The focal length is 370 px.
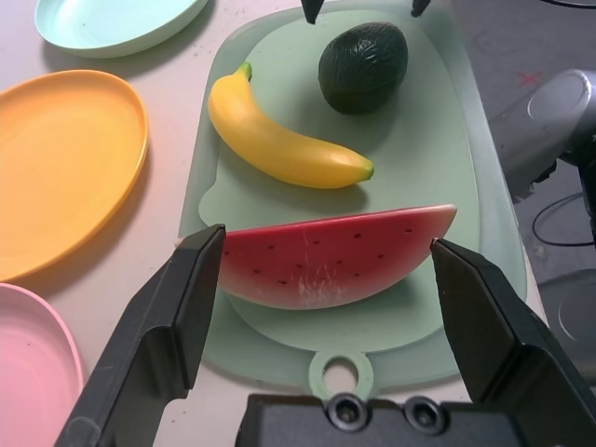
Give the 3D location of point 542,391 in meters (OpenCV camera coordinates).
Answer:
(0.050, 0.034, 0.075)

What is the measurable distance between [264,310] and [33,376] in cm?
13.6

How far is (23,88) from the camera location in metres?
0.31

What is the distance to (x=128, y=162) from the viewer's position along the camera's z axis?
0.27m

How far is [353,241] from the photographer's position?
0.15 meters

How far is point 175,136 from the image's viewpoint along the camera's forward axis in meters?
0.28

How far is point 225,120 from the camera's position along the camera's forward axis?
24.1cm

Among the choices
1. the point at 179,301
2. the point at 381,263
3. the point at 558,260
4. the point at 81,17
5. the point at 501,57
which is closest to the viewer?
the point at 179,301

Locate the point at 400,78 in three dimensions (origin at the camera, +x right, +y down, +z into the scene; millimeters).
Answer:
(66, -95, 237)

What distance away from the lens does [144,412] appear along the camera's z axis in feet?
0.25

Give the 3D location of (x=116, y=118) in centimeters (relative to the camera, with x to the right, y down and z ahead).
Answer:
(-14.5, -8.6, 29.4)

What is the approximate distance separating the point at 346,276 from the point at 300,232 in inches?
1.37

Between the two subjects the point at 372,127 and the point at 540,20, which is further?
the point at 540,20

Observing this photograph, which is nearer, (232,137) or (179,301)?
(179,301)

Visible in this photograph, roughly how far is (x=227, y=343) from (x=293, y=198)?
9.5cm

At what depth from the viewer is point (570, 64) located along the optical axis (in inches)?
46.89

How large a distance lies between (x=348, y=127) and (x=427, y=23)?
4.63 inches

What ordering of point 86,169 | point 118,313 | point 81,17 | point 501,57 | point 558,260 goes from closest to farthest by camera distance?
point 118,313 < point 86,169 < point 81,17 < point 558,260 < point 501,57

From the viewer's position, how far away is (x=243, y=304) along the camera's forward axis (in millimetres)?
199

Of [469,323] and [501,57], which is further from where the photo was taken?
[501,57]

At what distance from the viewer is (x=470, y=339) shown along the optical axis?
97mm

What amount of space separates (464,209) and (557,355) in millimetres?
145

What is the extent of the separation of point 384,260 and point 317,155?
0.08 metres
